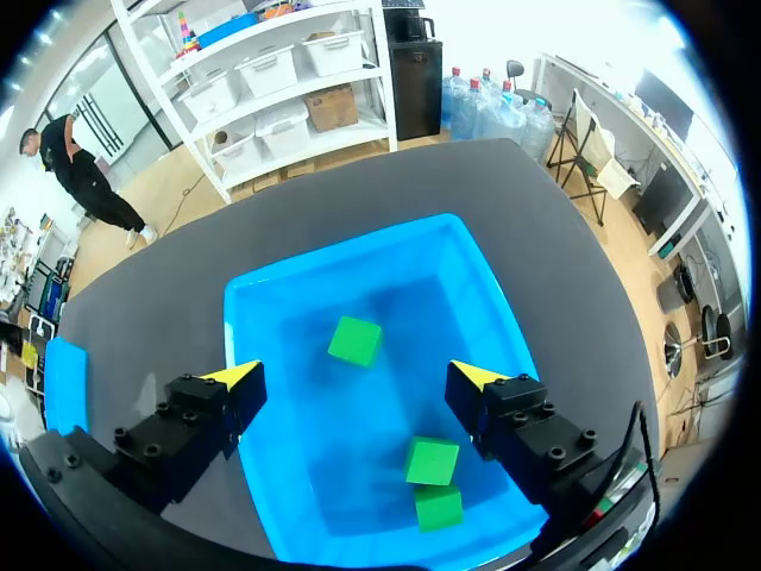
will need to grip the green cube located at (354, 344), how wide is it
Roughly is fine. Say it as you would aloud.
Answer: Thirty-one millimetres
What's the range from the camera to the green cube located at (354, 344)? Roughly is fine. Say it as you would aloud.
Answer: One hundred sixty-five millimetres
